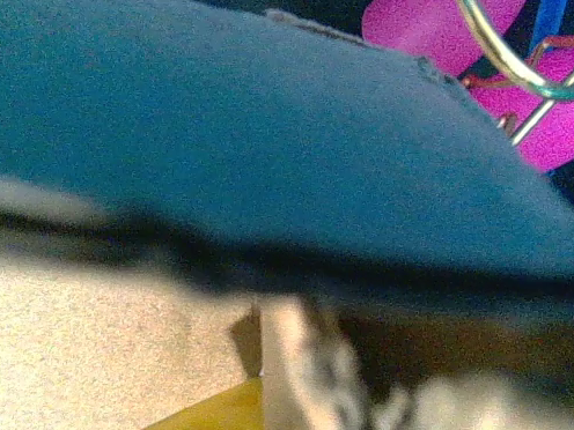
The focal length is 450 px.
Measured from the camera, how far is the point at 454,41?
0.961 feet

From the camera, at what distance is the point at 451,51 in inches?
11.75

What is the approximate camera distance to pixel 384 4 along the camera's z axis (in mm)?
316

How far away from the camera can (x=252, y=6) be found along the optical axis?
1.289 feet

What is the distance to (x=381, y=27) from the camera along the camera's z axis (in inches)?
12.51

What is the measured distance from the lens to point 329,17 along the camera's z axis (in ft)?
1.27

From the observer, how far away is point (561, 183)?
0.51m

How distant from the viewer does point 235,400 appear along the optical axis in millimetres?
78

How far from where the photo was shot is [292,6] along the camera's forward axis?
0.38 m
